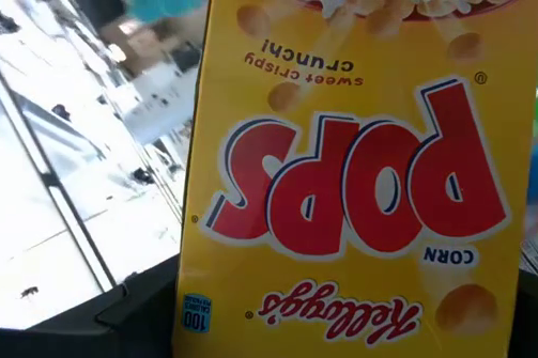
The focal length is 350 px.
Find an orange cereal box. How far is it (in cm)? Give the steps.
Location: (358, 160)
Edges: (189, 174), (524, 204)
Apparent size = √((524 - 189)² + (204 - 174)²) = 336 px
Physical size ≈ 6.6 cm
Depth = focal length · physical size / apparent size = 350 · 6.6 / 336 = 6.9 cm
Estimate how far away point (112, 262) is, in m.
3.06
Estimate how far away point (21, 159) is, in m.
2.78
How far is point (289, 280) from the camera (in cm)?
6.8
